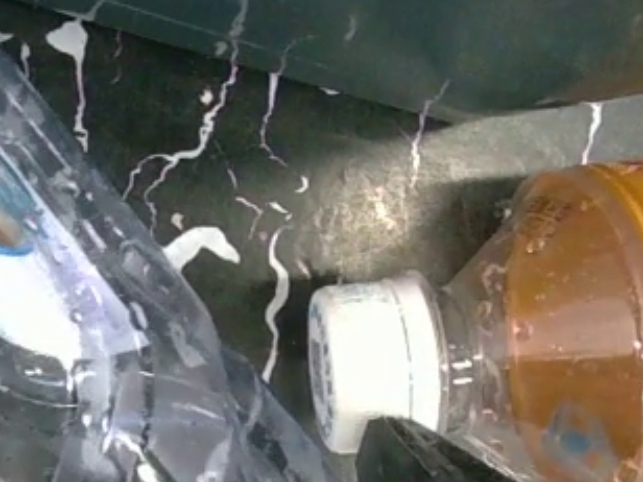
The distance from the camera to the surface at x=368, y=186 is 7.7 inches.
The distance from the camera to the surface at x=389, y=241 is 7.7 inches.
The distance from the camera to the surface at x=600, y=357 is 5.7 inches.
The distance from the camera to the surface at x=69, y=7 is 6.9 inches.
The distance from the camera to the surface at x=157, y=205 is 7.4 inches.
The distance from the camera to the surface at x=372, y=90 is 7.2 inches.
